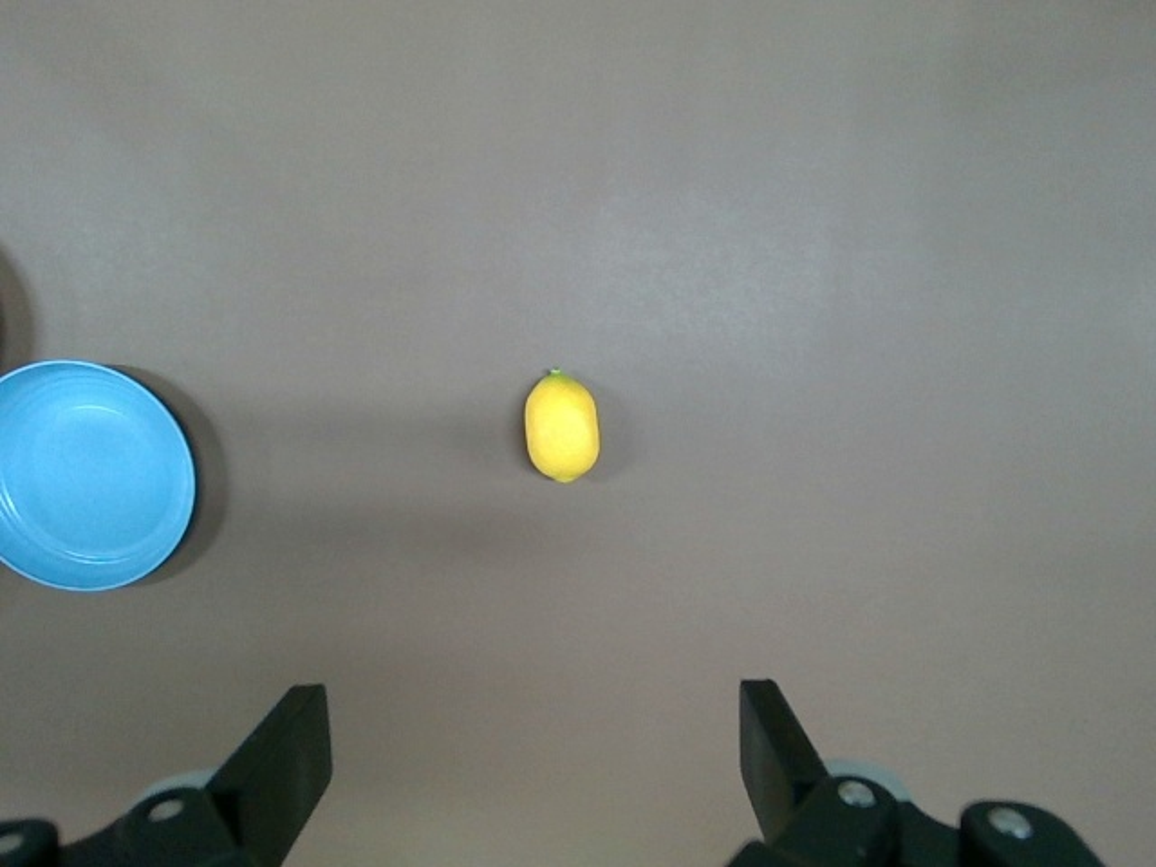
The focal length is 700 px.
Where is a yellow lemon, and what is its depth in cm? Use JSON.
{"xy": [562, 425], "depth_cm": 55.1}
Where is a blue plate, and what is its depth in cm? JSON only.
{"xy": [91, 477], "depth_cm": 60.5}
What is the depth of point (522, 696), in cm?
64.2
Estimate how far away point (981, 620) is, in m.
0.64
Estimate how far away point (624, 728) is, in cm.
64.7
